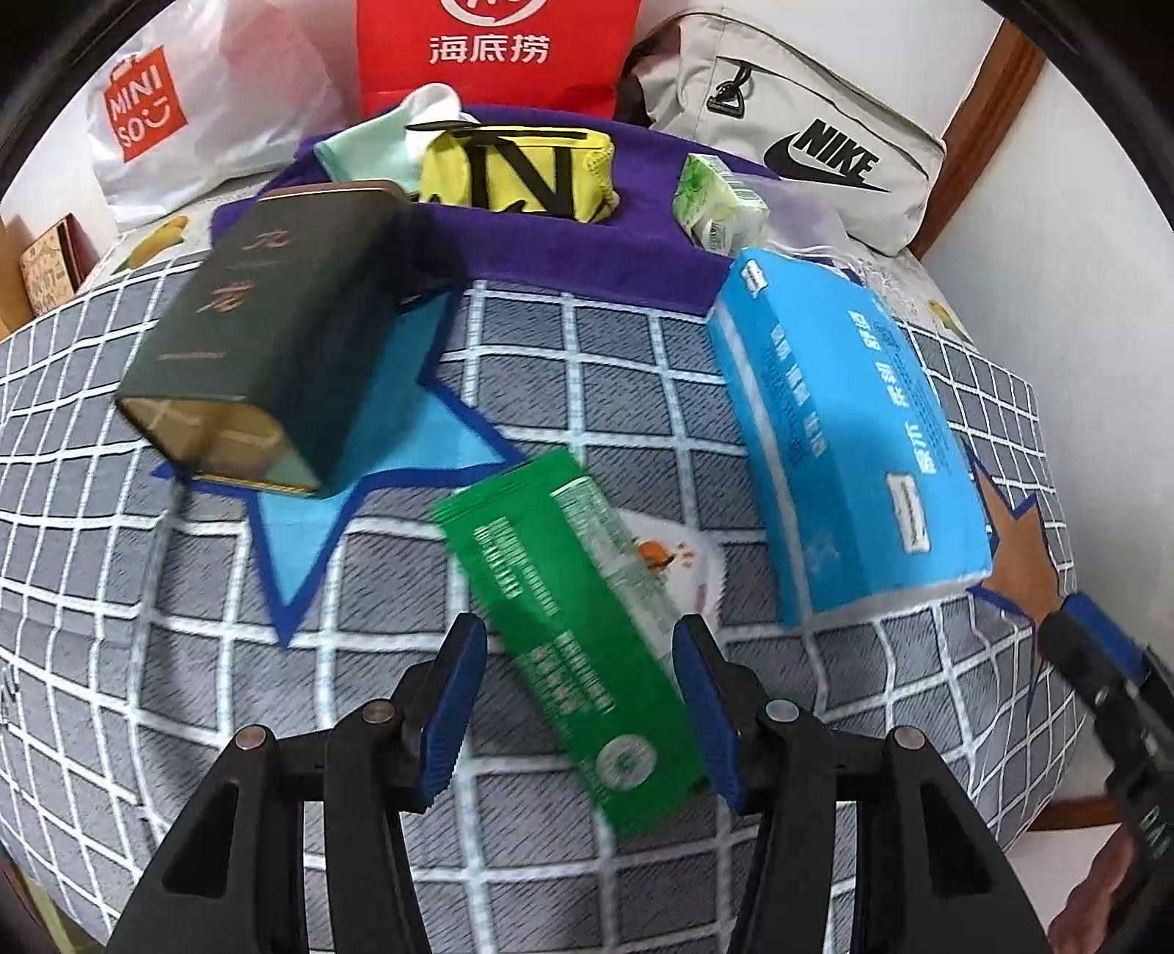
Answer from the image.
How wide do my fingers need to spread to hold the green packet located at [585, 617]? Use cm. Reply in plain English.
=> To grasp the green packet located at [585, 617], the gripper must open about 5.2 centimetres.
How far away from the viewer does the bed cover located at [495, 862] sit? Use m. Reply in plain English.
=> In this image, the depth of the bed cover located at [495, 862] is roughly 0.107 metres.
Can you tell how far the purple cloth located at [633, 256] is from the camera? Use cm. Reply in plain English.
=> Looking through the camera, the purple cloth located at [633, 256] is about 18.5 centimetres away.
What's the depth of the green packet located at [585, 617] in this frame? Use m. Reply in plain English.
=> The estimated depth of the green packet located at [585, 617] from the camera is 0.137 metres.
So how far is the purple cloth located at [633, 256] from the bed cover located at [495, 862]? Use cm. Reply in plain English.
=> The direct distance between the purple cloth located at [633, 256] and the bed cover located at [495, 862] works out to 24.6 centimetres.
